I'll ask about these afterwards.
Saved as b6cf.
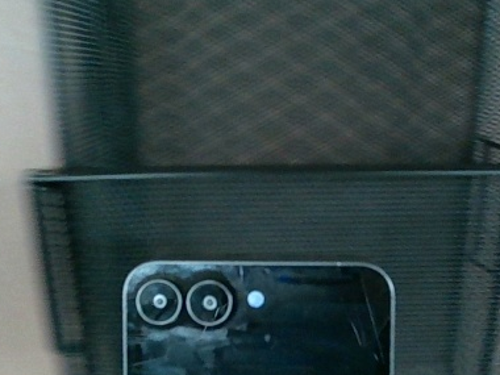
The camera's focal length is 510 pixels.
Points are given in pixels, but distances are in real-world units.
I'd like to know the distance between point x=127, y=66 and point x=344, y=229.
about 0.184 m
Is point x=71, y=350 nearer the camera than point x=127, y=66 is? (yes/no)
yes
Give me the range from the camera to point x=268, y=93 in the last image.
about 0.350 m
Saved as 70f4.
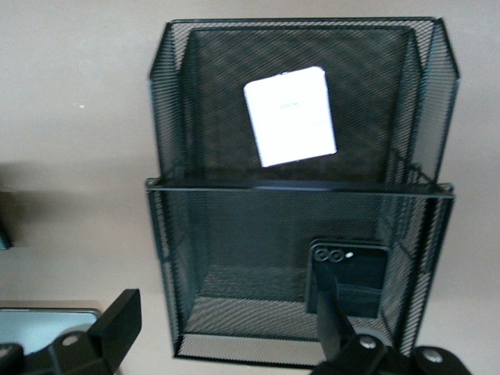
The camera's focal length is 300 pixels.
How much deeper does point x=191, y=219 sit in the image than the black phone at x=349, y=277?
about 0.074 m
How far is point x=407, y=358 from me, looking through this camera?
about 0.103 m
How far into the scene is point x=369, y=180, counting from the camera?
about 0.389 m
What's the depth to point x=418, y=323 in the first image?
about 0.382 m
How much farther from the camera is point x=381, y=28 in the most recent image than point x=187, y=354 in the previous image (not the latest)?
0.181 m
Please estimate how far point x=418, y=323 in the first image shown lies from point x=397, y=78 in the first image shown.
about 0.187 m
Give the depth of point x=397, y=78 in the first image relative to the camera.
about 0.347 m
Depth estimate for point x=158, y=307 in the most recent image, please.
about 0.500 m
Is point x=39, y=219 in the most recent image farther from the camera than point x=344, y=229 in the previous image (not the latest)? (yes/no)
yes
